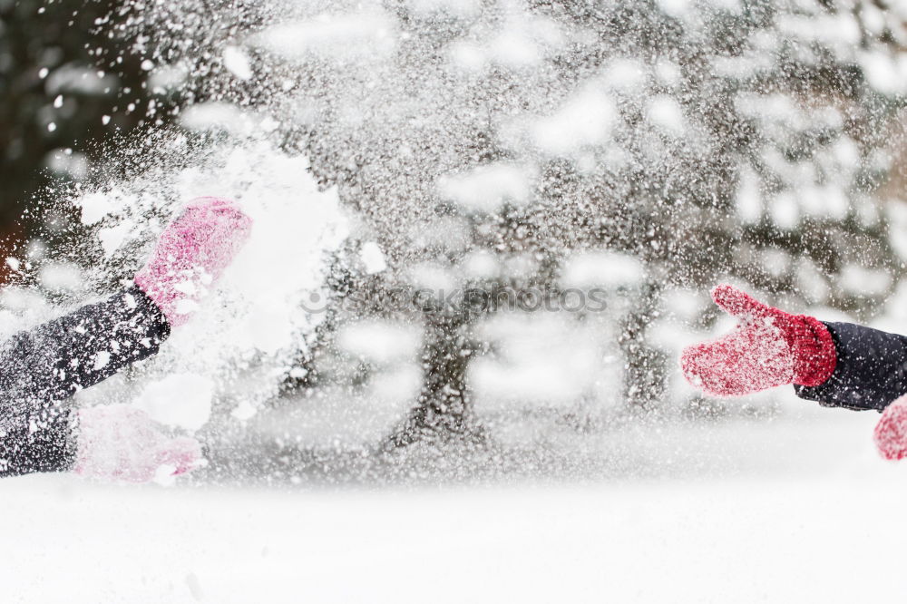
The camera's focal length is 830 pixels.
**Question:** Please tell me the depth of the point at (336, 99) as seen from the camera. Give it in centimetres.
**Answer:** The depth is 123 centimetres.

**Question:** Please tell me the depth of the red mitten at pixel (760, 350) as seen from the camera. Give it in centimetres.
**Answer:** 120 centimetres.

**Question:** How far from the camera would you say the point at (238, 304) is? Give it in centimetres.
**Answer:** About 128 centimetres from the camera.

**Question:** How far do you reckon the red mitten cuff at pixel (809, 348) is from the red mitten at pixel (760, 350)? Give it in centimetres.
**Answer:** About 8 centimetres.

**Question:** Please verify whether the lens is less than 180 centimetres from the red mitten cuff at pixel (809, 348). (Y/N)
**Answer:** Y

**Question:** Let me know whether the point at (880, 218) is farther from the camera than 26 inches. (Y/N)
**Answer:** Y

